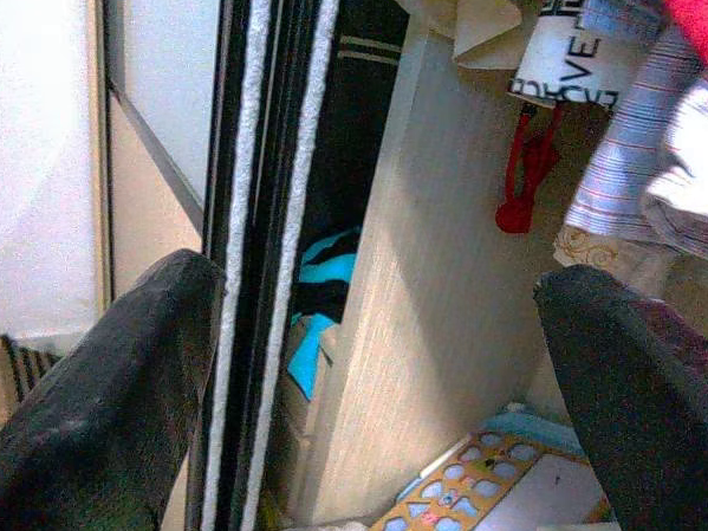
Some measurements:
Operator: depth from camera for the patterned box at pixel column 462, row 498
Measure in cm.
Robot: The depth is 61 cm.
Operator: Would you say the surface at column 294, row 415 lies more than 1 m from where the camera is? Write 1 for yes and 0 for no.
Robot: 0
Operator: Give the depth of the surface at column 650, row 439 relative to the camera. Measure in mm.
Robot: Roughly 68 mm from the viewpoint.
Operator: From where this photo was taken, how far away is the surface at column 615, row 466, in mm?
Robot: Around 77 mm.
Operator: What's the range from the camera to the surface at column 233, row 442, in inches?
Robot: I'd say 17 in.
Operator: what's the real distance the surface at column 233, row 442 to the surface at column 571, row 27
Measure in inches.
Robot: My estimate is 16 in.
